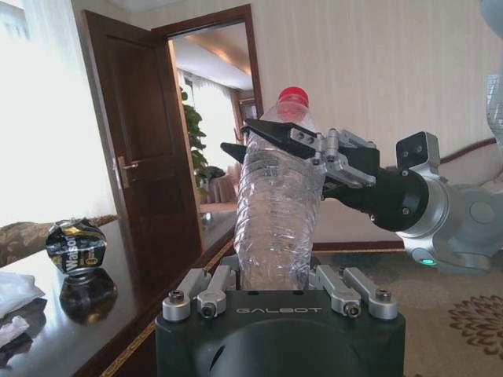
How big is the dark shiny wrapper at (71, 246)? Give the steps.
True span ≈ 9.9 cm
Opposite edges: (46, 248), (105, 244)
Apparent span = √((105 - 46)² + (248 - 244)²) = 59 px
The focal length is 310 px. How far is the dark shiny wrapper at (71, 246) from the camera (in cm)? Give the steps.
Distance from the camera = focal length × true span / apparent span = 310 × 9.9 / 59 = 52.0 cm
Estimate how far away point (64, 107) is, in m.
2.263
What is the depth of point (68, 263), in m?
0.542
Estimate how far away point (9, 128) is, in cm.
248.2
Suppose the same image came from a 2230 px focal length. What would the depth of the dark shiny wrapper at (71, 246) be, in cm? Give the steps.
Distance from the camera = focal length × true span / apparent span = 2230 × 9.9 / 59 = 374.2 cm
